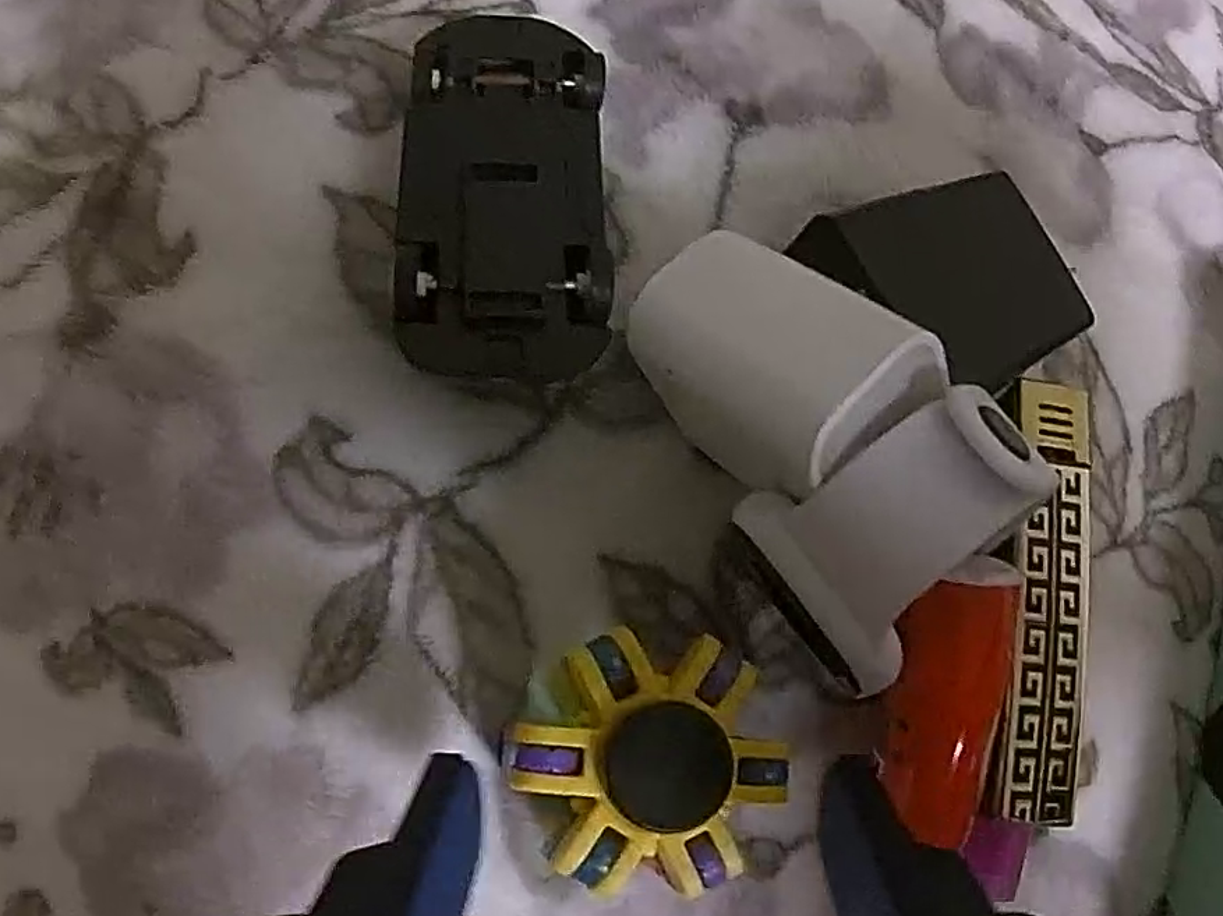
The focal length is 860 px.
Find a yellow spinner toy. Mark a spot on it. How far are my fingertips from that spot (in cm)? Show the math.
Where the fingertips would meet: pixel (640, 780), depth: about 13.1 cm
Yellow spinner toy: pixel (657, 766), depth: about 10.6 cm
Ahead = object depth - fingertip depth = 10.6 - 13.1 = -2.5 cm
Right of the fingertips: about 0.2 cm
Down from the fingertips: about -0.8 cm
Distance = sqrt(ahead^2 + right^2 + down^2) = sqrt((-2.5)^2 + 0.2^2 + (-0.8)^2) = 2.6 cm
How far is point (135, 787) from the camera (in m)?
0.125
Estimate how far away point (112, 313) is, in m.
0.132
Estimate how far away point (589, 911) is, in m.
0.140
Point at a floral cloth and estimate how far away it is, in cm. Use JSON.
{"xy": [21, 563], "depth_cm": 12.4}
